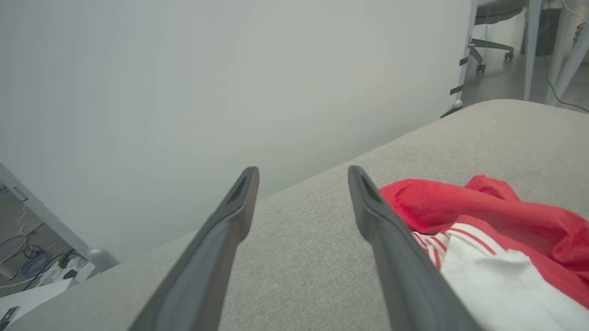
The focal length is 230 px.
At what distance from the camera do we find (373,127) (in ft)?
2.263

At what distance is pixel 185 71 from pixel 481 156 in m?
0.543

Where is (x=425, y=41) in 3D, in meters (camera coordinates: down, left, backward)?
(-0.329, -0.371, -0.618)

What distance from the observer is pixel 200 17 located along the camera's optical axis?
0.404m

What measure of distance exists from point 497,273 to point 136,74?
0.557m

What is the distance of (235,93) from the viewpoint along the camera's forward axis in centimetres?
49.1

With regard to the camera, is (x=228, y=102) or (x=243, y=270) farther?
(x=228, y=102)

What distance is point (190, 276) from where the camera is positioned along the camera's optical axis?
58 mm

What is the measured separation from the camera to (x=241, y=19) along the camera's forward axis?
16.93 inches

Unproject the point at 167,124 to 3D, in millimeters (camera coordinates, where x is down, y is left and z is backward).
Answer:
(-69, 264, -468)

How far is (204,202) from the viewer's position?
586 mm

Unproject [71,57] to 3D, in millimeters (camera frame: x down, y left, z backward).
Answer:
(-170, 377, -362)

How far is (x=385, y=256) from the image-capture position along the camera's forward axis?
2.64 inches

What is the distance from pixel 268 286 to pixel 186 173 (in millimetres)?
385

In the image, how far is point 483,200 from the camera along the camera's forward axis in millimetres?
203

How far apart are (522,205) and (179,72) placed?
0.529m

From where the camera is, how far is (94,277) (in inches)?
12.78

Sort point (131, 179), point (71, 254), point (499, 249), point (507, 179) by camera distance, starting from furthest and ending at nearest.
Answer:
point (71, 254)
point (131, 179)
point (507, 179)
point (499, 249)

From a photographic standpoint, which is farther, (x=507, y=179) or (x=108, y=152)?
(x=108, y=152)

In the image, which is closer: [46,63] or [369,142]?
[46,63]

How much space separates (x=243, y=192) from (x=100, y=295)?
0.350m

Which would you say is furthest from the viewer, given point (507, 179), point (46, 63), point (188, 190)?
point (188, 190)

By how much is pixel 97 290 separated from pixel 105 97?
1.071ft
